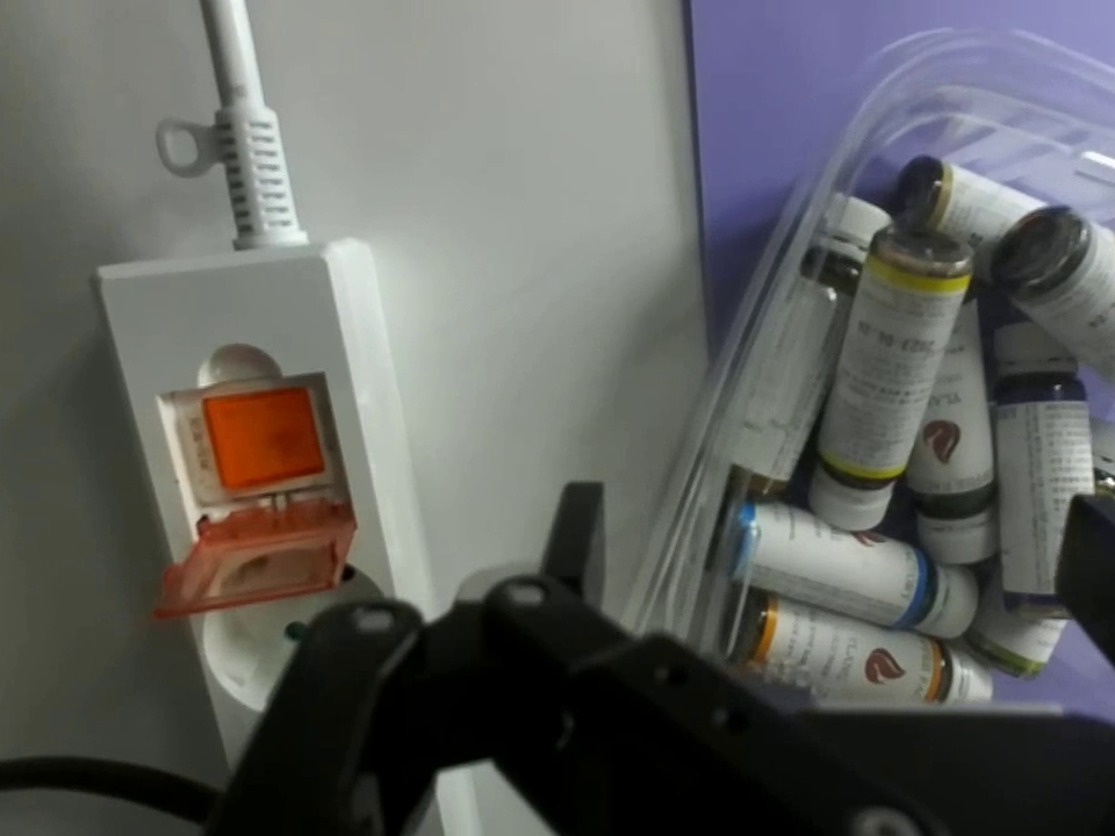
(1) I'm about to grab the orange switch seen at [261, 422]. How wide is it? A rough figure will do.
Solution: roughly 21 mm
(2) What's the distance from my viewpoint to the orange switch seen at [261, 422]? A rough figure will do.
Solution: Roughly 182 mm.
